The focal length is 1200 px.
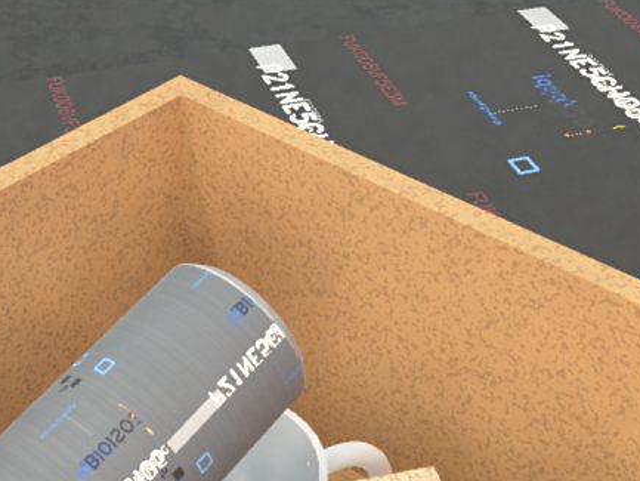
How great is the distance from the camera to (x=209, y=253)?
22.88 inches

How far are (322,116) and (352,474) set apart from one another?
0.347 meters

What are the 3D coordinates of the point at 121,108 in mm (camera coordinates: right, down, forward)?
(-87, -58, 529)

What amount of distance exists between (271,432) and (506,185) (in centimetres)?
35.5

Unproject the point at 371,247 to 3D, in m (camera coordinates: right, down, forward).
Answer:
(0.022, 0.003, 0.505)

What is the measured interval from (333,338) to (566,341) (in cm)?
12.5

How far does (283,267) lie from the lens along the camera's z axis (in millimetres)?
549

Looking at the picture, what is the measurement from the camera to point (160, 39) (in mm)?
2605

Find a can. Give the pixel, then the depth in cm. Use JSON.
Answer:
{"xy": [126, 444], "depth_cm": 38.4}

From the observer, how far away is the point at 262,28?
8.723 ft

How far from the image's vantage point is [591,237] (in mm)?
755

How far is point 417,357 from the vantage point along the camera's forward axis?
1.699 feet

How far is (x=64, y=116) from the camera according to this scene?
0.854 metres

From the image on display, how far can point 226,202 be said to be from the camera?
55.4cm
